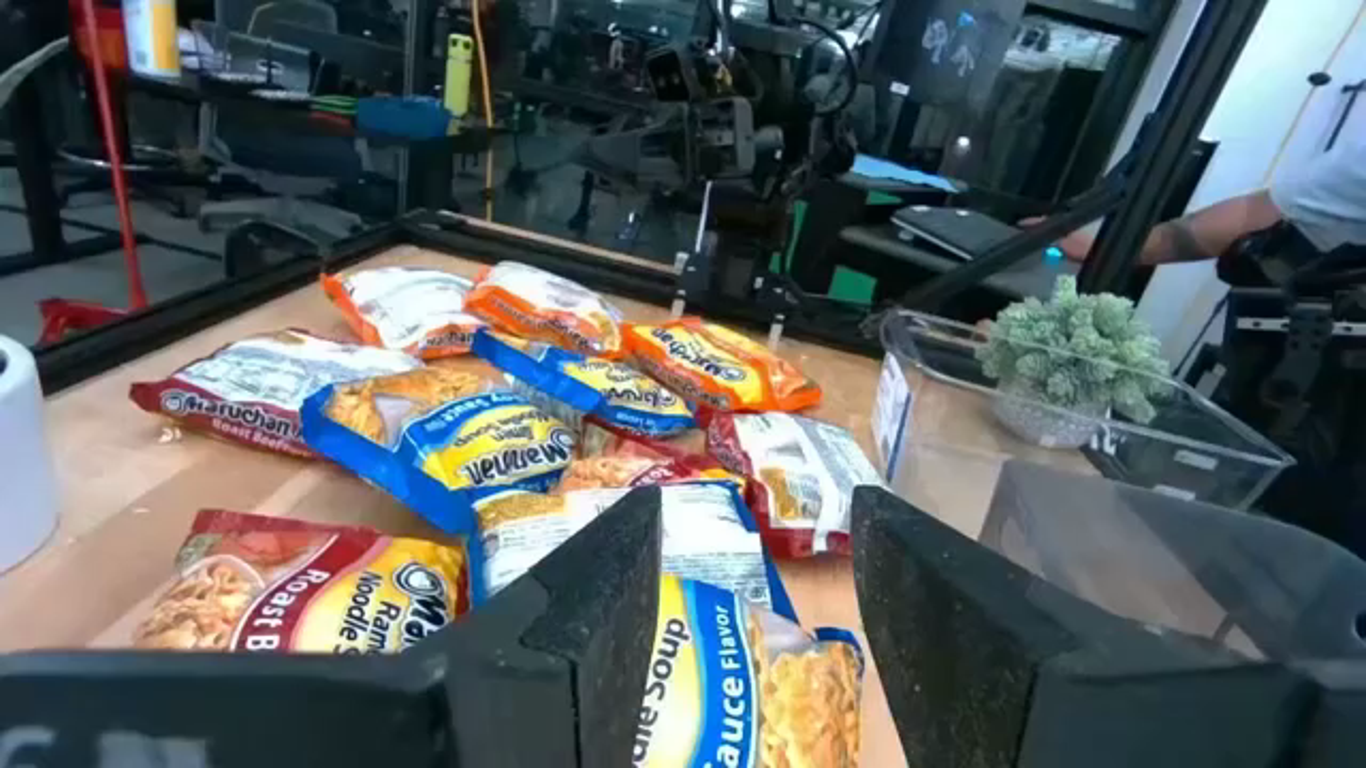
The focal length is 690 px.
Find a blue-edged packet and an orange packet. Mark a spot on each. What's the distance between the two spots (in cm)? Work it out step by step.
Blue-edged packet: pixel (581, 385), depth ≈ 40.8 cm
Orange packet: pixel (705, 361), depth ≈ 54.2 cm
Gap across the image ≈ 7.9 cm
Depth gap = 54.2 - 40.8 = 13.4 cm
Distance = √(gap across the image² + depth gap²) = √(7.9² + 13.4²) = 15.6 cm
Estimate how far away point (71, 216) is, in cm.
260.7
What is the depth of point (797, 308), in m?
0.751
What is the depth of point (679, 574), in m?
0.280
